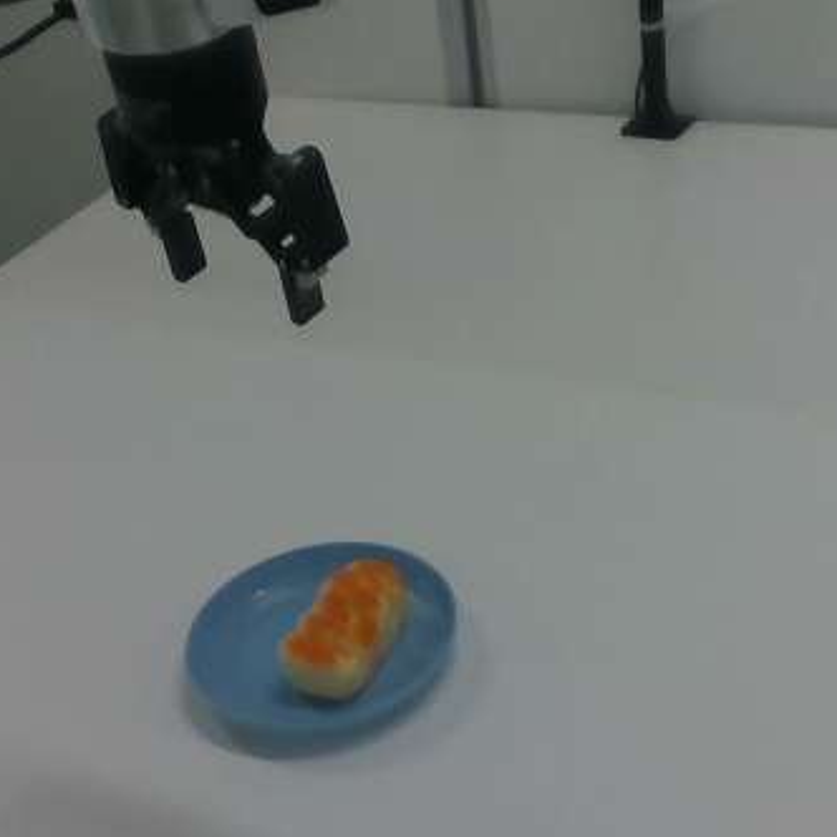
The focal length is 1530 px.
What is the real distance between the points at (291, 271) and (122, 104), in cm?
12.1
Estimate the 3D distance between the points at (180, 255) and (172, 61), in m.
0.16
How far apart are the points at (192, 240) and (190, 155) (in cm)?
8.8
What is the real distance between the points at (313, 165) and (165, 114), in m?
0.08
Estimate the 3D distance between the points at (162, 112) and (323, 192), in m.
0.09
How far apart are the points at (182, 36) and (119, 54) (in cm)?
5.3
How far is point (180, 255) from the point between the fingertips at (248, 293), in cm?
4.7
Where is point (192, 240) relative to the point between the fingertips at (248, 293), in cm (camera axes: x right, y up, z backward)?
-3.4, 3.2, -1.4
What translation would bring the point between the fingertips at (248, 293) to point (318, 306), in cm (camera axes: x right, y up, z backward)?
4.3, -1.0, 3.6
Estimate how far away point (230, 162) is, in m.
0.78
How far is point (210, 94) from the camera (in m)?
0.75
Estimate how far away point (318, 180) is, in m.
0.78
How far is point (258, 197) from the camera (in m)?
0.81
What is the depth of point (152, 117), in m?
0.76
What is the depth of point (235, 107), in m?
0.76
